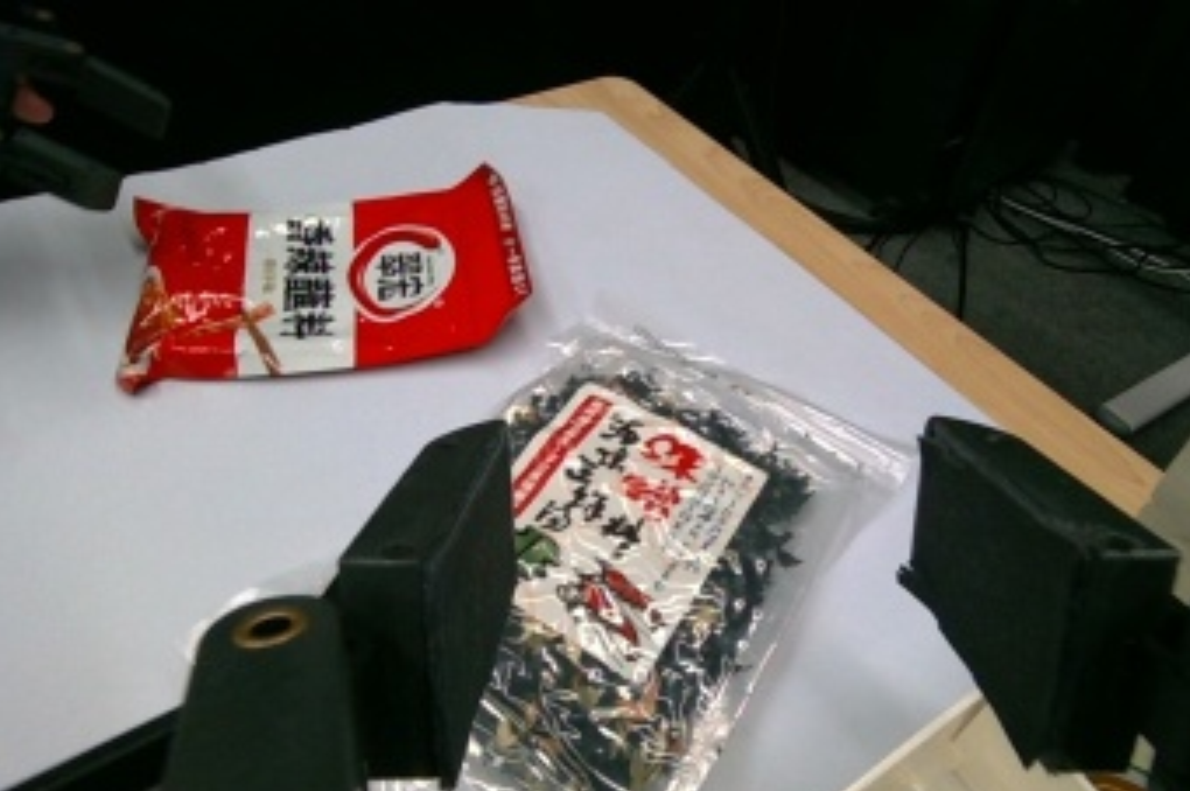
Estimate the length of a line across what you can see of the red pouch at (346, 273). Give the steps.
Physical size ≈ 20.4 cm
Opposite edges: (140, 295), (523, 256)
Size in pixels = sqrt((523 - 140)^2 + (295 - 256)^2) = 385 px
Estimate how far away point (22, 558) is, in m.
0.319
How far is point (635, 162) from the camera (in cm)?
56.2
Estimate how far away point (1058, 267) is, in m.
1.691
